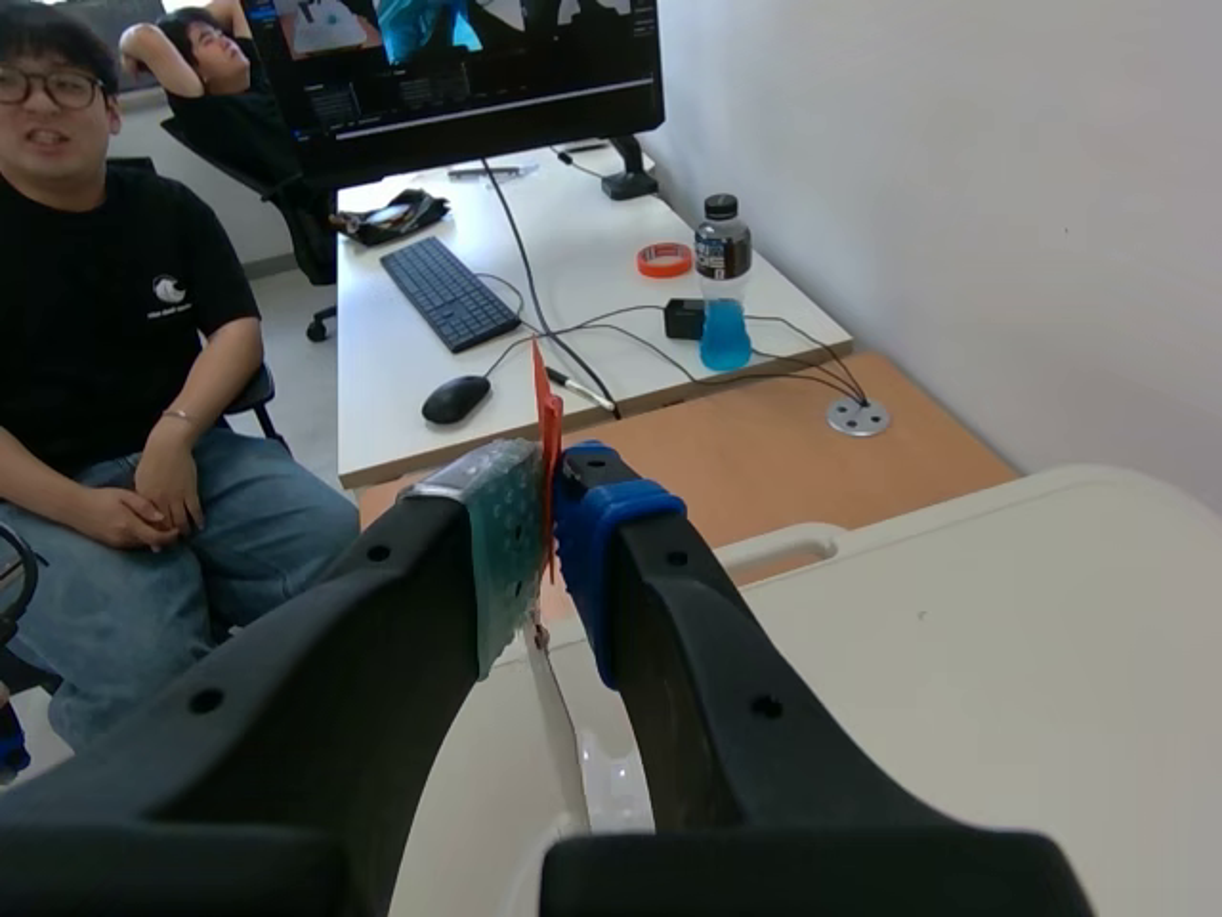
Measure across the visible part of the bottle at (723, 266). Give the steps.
Real size ~ 22.7 cm
Edge pixels: (723, 195), (723, 369)
Size in the image = 369 - 195 = 174 px
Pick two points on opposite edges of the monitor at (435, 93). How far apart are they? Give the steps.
Real size ~ 60.3 cm
Edge pixels: (275, 93), (661, 93)
Size in the image = 661 - 275 = 386 px
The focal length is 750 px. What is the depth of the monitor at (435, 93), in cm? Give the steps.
Distance from the camera = focal length * real size / size in the image = 750 * 60.3 / 386 = 117.2 cm
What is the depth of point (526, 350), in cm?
107.7
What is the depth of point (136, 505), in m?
1.051
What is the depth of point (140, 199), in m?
1.124
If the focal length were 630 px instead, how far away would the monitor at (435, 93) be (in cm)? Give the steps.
Distance from the camera = focal length * real size / size in the image = 630 * 60.3 / 386 = 98.4 cm
